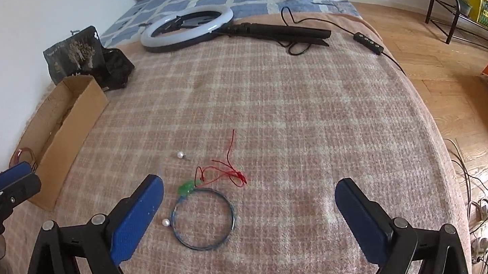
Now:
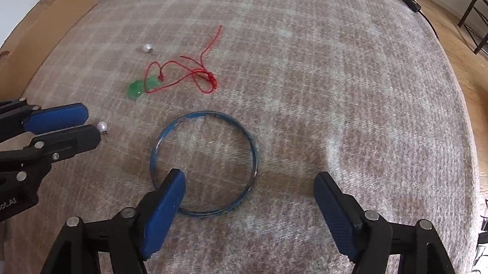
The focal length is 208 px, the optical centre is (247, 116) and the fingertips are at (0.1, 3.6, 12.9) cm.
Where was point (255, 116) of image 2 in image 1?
[275, 195]
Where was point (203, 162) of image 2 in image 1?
[249, 230]
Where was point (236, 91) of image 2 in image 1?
[259, 181]
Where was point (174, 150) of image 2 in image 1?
[228, 228]
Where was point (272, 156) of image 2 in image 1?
[291, 217]
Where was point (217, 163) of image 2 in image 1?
[258, 229]
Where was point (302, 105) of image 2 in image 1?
[303, 180]
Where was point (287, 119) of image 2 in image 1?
[296, 192]
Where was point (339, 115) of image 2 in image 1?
[328, 179]
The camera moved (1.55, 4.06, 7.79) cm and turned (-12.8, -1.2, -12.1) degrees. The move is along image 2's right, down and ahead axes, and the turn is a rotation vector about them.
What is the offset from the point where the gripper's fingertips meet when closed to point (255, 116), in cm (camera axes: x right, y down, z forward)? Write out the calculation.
Same point in image 1: (275, 195)
Lens distortion: too large to triangulate
Depth by eye ≈ 14.3 cm
Right of the camera = (x − centre x) × depth ÷ focal length = (255 − 247) × 14.3 ÷ 208 = 0.6 cm
Down from the camera = (y − centre y) × depth ÷ focal length = (116 − 116) × 14.3 ÷ 208 = 0.0 cm
Offset = (right, down, depth) − fingertips = (0.6, 0.0, 14.3) − (0.1, 3.6, 12.9) = (0.5, -3.6, 1.4) cm
Would the fingertips close on that exact spot? no
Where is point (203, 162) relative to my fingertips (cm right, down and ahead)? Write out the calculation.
Same point in image 1: (249, 230)
Lens distortion: noticeable, but triangulation still works here
With the camera's turn undone = (249, 230) rotated by (12.8, 1.2, 12.1) degrees = (236, 174)
Shift in x = 236 − 203 = 33 px
Pixels from centre = 236 − 247 = -11 px
Depth = (focal length × move right − pixels from centre × move ahead) ÷ shift = (208 × 1.55 − (-11) × 7.79) ÷ 33 = (322.4 − (-85.69)) ÷ 33 = 408.09 ÷ 33 = 12.4 cm
Right of the camera = (x − centre x) × depth ÷ focal length = (203 − 247) × 12.4 ÷ 208 = -2.6 cm
Down from the camera = (y − centre y) × depth ÷ focal length = (162 − 116) × 12.4 ÷ 208 = 2.7 cm
Offset = (right, down, depth) − fingertips = (-2.6, 2.7, 12.4) − (0.1, 3.6, 12.9) = (-2.7, -0.9, -0.5) cm
Would the fingertips close on that exact spot? maybe
